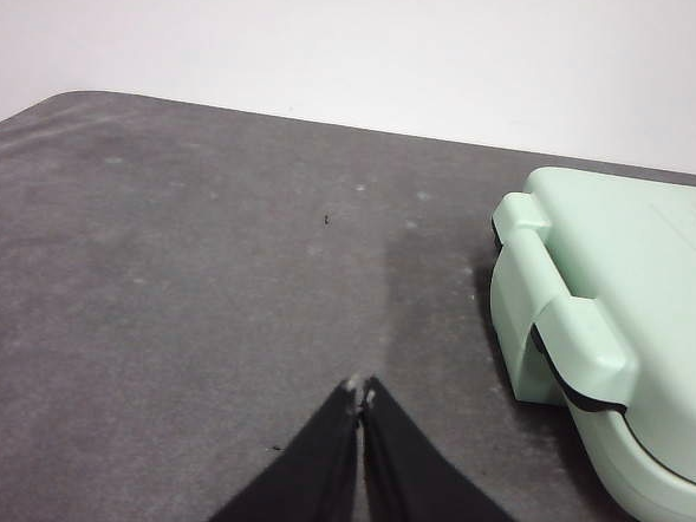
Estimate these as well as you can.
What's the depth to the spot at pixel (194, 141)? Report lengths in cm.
It's 58.2 cm away.
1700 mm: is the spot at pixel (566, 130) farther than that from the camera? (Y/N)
N
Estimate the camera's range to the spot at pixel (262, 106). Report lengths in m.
Roughly 0.679 m.
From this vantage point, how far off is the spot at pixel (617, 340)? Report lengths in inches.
The camera is 8.8 in from the spot at pixel (617, 340).
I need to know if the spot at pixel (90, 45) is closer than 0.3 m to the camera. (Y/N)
N
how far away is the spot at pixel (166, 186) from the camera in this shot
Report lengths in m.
Roughly 0.479 m.
